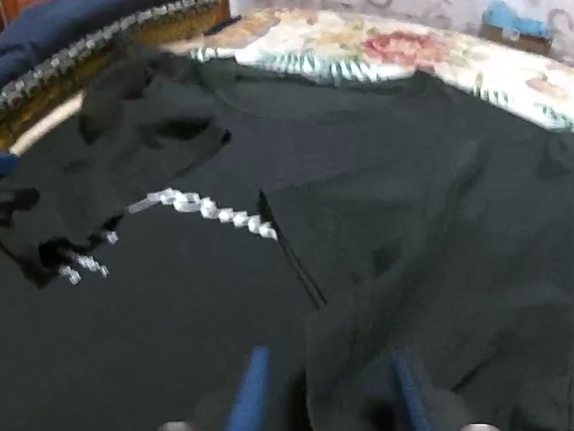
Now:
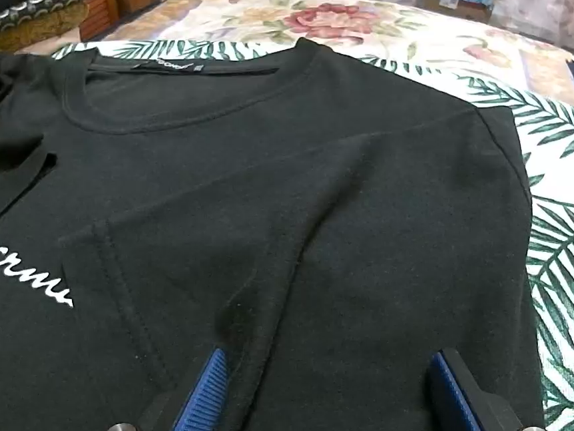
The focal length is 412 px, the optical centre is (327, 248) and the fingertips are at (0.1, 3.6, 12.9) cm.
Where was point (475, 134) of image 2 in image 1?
[552, 147]
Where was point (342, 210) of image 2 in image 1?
[468, 188]
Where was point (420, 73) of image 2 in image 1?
[506, 100]
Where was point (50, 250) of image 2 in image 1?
[248, 198]
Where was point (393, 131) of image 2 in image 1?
[495, 139]
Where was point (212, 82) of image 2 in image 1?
[349, 94]
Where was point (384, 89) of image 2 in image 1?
[484, 110]
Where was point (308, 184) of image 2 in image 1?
[445, 168]
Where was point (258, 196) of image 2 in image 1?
[415, 176]
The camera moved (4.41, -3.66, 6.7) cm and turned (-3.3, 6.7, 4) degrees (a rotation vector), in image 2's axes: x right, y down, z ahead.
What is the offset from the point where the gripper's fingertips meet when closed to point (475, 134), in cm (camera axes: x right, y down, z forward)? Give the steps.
Match in image 1: (552, 147)
Lens distortion: too large to triangulate
Depth ≈ 17.7 cm
Right of the camera ≈ 6.9 cm
Down from the camera ≈ -5.3 cm
From the fingertips = (right, down, depth) − fingertips = (6.9, -5.3, 17.7) − (0.1, 3.6, 12.9) = (6.8, -8.9, 4.8) cm
Would closing now pinch that exact spot? no
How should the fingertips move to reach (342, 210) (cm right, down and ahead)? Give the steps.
Match in image 1: (468, 188)
Lens distortion: too large to triangulate
Depth ≈ 15.1 cm
Right of the camera = (x − centre x) × depth ÷ focal length = (342 − 327) × 15.1 ÷ 412 = 0.5 cm
Down from the camera = (y − centre y) × depth ÷ focal length = (210 − 248) × 15.1 ÷ 412 = -1.4 cm
From the fingertips = (right, down, depth) − fingertips = (0.5, -1.4, 15.1) − (0.1, 3.6, 12.9) = (0.4, -5.0, 2.2) cm
Would closing now pinch that exact spot? no
